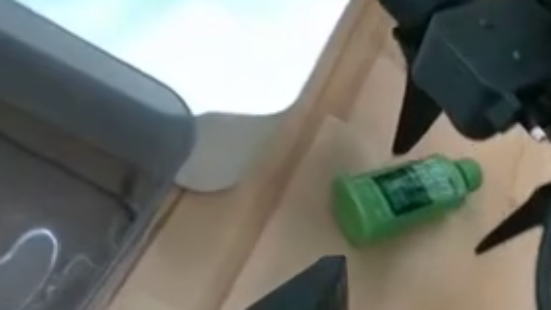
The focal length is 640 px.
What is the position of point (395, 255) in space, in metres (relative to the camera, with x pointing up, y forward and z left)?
(-0.058, 0.359, -0.069)

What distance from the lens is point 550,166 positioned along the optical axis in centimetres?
44.1

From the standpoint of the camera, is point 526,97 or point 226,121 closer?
point 526,97

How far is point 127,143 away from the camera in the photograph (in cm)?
31.4

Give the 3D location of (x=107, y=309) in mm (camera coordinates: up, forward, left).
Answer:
(-68, 301, 72)

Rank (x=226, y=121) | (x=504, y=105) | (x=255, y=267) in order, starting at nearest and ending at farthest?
1. (x=504, y=105)
2. (x=226, y=121)
3. (x=255, y=267)

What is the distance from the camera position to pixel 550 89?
9.45 inches

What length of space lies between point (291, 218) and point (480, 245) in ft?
0.34

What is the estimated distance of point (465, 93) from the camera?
24.4 cm

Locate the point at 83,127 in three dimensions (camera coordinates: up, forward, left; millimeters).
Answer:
(12, 319, 85)

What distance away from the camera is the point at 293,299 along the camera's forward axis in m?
0.09

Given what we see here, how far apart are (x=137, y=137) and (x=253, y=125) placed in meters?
0.05

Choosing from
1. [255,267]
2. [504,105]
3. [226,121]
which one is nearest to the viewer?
[504,105]

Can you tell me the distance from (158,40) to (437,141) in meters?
0.18

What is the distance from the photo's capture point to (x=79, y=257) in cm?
31.0

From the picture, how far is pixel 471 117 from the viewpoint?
244 mm

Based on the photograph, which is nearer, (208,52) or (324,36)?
(324,36)

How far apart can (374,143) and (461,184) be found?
6.2 cm

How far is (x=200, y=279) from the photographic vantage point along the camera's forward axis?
32.0 centimetres

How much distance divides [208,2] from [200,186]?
13.6 cm

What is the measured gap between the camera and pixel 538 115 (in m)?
0.24

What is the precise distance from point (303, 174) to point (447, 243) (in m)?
0.10

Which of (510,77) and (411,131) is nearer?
(510,77)
